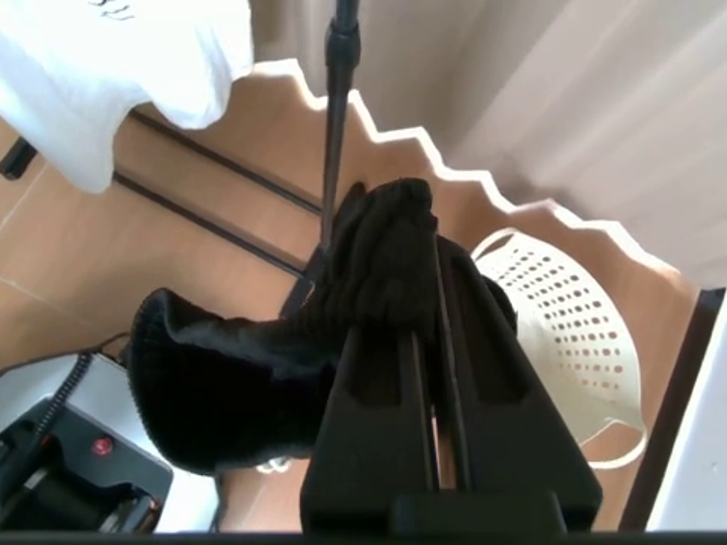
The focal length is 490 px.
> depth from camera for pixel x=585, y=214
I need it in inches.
It's roughly 45.0 inches from the lens.
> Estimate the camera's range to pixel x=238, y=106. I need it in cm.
About 122.9 centimetres from the camera.
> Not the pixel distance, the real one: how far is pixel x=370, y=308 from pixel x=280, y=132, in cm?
Best guess: 119.8 centimetres.
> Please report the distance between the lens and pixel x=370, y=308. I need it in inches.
The camera is 4.3 inches from pixel x=370, y=308.
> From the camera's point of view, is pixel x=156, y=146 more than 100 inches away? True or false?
False
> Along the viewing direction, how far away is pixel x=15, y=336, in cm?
108.0 centimetres from the camera.
